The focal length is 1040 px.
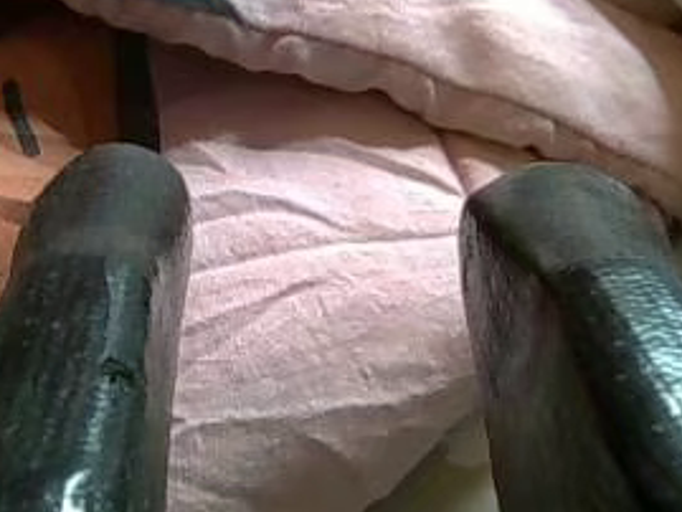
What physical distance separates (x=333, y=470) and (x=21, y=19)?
11.8 centimetres

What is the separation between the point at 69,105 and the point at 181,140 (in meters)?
0.025

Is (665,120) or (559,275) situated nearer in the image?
(559,275)

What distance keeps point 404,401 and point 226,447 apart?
38 millimetres

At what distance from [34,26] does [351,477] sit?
11.8 cm

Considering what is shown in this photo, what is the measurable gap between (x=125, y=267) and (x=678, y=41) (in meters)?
0.210

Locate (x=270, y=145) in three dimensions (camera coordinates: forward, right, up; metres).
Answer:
(0.217, -0.016, 0.024)

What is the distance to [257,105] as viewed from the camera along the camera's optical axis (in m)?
0.221

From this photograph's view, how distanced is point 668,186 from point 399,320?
0.079m

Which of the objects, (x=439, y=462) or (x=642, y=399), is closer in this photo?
(x=642, y=399)

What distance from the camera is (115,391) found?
2.49 inches

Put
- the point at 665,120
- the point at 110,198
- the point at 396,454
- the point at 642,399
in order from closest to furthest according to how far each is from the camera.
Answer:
the point at 642,399 → the point at 110,198 → the point at 396,454 → the point at 665,120

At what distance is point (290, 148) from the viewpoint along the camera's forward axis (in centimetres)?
21.7

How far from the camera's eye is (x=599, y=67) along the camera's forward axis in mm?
239

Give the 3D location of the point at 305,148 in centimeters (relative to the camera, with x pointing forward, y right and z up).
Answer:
(21.8, -0.8, 2.3)

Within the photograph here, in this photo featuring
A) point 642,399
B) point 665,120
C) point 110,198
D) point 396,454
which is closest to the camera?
point 642,399

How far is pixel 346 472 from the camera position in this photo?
0.197 m

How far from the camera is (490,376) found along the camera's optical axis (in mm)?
99

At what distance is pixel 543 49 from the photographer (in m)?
0.234

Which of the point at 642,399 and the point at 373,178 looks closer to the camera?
the point at 642,399

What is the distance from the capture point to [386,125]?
8.90 inches

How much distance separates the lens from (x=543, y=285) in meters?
0.077

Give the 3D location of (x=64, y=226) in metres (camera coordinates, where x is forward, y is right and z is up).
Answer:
(0.084, -0.023, 0.002)
